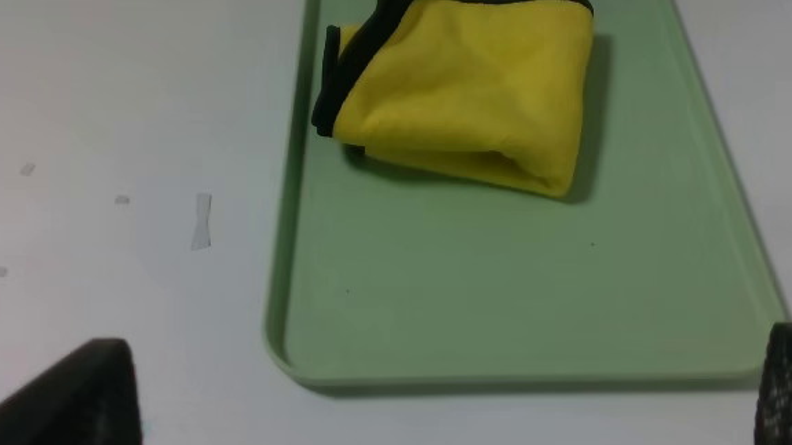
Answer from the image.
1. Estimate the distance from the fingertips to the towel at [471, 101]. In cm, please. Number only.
38.2
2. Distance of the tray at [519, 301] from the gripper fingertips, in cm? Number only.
32.4
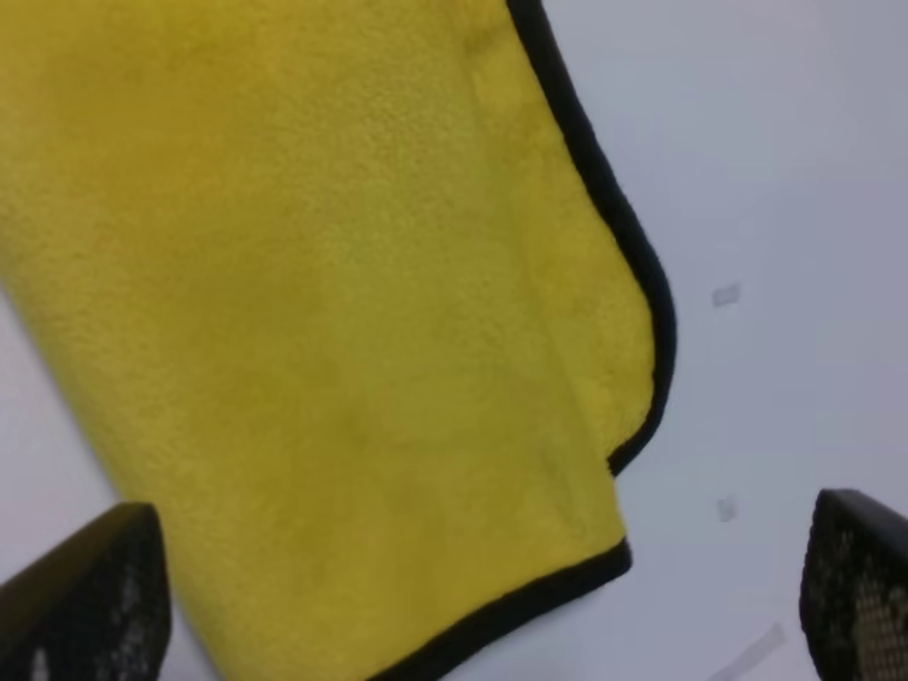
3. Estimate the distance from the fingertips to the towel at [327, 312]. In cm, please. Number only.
11.2
